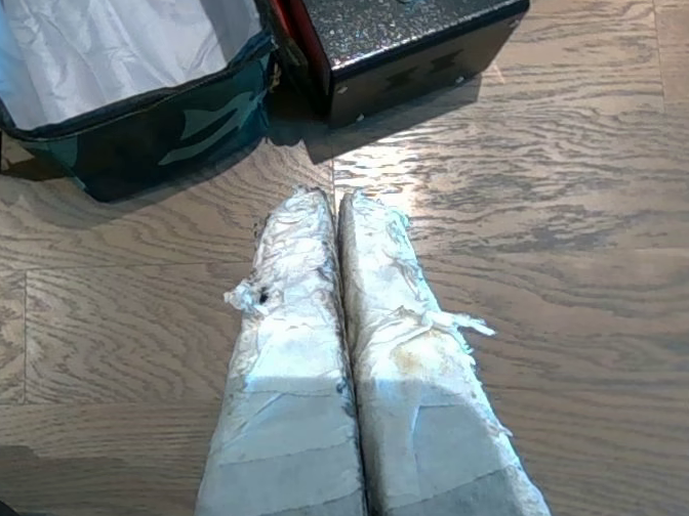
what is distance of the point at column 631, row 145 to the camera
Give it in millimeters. Approx. 641 mm
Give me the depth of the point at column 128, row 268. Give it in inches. Approx. 23.7 in
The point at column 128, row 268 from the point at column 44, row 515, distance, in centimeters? Approx. 23.8 cm
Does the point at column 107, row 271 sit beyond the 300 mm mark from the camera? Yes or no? Yes
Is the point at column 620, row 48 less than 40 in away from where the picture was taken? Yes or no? Yes
